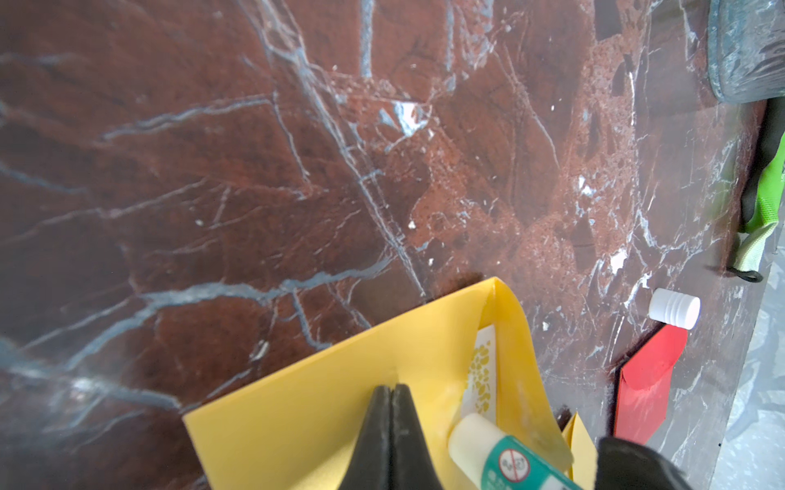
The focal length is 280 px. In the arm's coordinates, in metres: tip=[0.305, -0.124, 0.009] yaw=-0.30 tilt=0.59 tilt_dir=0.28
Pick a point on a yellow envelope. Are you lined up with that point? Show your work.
Yellow envelope: pixel (318, 416)
Spot straight below the gripper: (384, 390)
Error right in the picture ≈ -0.023 m
Error up in the picture ≈ 0.001 m
Picture right, in the arm's axes = (cos(yaw), sin(yaw)) = (cos(-0.30), sin(-0.30)) = (0.955, -0.296)
Picture up, in the arm's axes = (-sin(yaw), cos(yaw)) = (0.296, 0.955)
Move = error right * picture right + error up * picture up = -0.023 * (0.955, -0.296) + 0.001 * (0.296, 0.955) = (-0.022, 0.008) m
Goal = tip + move = (0.305, -0.124) + (-0.022, 0.008) = (0.283, -0.116) m
Length of the move = sqrt((-0.022)^2 + 0.008^2) = 0.023 m
Lined up (within 0.02 m)? 0.023 >= 0.02, so no
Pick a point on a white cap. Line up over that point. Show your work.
White cap: pixel (675, 307)
Spot straight below the gripper: (384, 390)
Error right in the picture ≈ 0.235 m
Error up in the picture ≈ -0.012 m, ignoring height (the point only appears above the landing spot because of the viewpoint)
Picture right, in the arm's axes = (cos(yaw), sin(yaw)) = (cos(-0.30), sin(-0.30)) = (0.955, -0.296)
Picture up, in the arm's axes = (-sin(yaw), cos(yaw)) = (0.296, 0.955)
Move = error right * picture right + error up * picture up = 0.235 * (0.955, -0.296) + (-0.012) * (0.296, 0.955) = (0.221, -0.081) m
Goal = tip + move = (0.305, -0.124) + (0.221, -0.081) = (0.526, -0.205) m
Length of the move = sqrt(0.221^2 + (-0.081)^2) = 0.235 m
Lined up already (within 0.02 m)? 0.235 >= 0.02, so no
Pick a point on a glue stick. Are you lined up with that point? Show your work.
Glue stick: pixel (502, 453)
Spot straight below the gripper: (384, 390)
Error right in the picture ≈ 0.036 m
Error up in the picture ≈ -0.021 m
Picture right, in the arm's axes = (cos(yaw), sin(yaw)) = (cos(-0.30), sin(-0.30)) = (0.955, -0.296)
Picture up, in the arm's axes = (-sin(yaw), cos(yaw)) = (0.296, 0.955)
Move = error right * picture right + error up * picture up = 0.036 * (0.955, -0.296) + (-0.021) * (0.296, 0.955) = (0.028, -0.031) m
Goal = tip + move = (0.305, -0.124) + (0.028, -0.031) = (0.333, -0.155) m
Length of the move = sqrt(0.028^2 + (-0.031)^2) = 0.042 m
Lined up (within 0.02 m)? 0.042 >= 0.02, so no
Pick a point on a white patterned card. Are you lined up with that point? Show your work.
White patterned card: pixel (481, 373)
Spot straight below the gripper: (384, 390)
Error right in the picture ≈ 0.047 m
Error up in the picture ≈ -0.007 m, ignoring height (the point only appears above the landing spot because of the viewpoint)
Picture right, in the arm's axes = (cos(yaw), sin(yaw)) = (cos(-0.30), sin(-0.30)) = (0.955, -0.296)
Picture up, in the arm's axes = (-sin(yaw), cos(yaw)) = (0.296, 0.955)
Move = error right * picture right + error up * picture up = 0.047 * (0.955, -0.296) + (-0.007) * (0.296, 0.955) = (0.043, -0.021) m
Goal = tip + move = (0.305, -0.124) + (0.043, -0.021) = (0.348, -0.145) m
Length of the move = sqrt(0.043^2 + (-0.021)^2) = 0.048 m
Lined up (within 0.02 m)? 0.048 >= 0.02, so no
